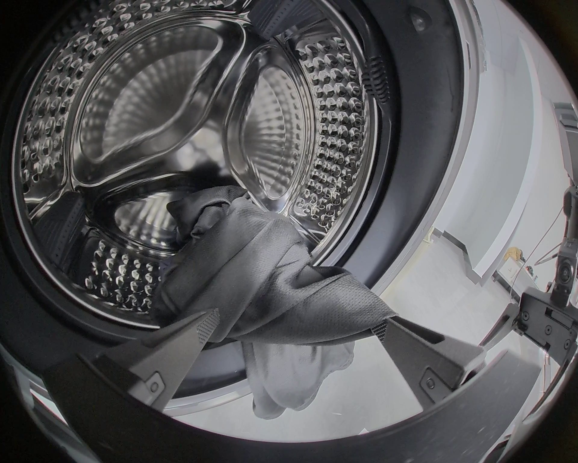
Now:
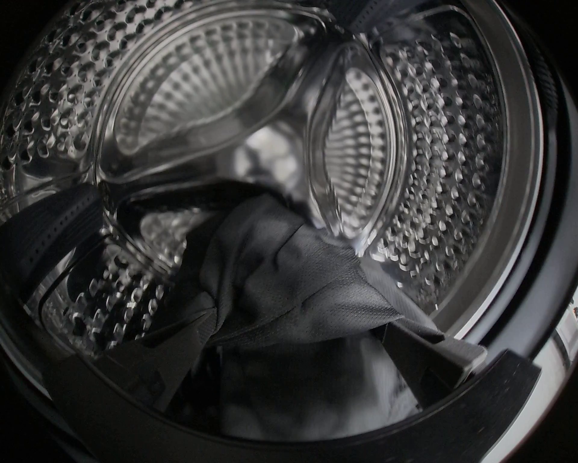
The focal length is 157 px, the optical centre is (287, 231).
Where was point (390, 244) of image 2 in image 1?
[306, 201]
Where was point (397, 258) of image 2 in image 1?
[310, 211]
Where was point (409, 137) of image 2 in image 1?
[316, 117]
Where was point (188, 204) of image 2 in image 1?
[147, 194]
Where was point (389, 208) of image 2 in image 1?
[304, 173]
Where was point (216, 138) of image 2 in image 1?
[163, 142]
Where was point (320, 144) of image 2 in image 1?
[237, 136]
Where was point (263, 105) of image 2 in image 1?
[194, 112]
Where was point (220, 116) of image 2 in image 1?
[163, 125]
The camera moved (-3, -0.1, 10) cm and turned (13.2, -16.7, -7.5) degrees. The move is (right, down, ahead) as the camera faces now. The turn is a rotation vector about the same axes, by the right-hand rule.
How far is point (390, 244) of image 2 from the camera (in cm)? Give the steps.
Match in image 1: (306, 201)
Lens distortion: too large to triangulate
Depth ≈ 26.3 cm
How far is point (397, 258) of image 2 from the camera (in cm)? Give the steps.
Match in image 1: (310, 211)
Lens distortion: too large to triangulate
Depth ≈ 24.5 cm
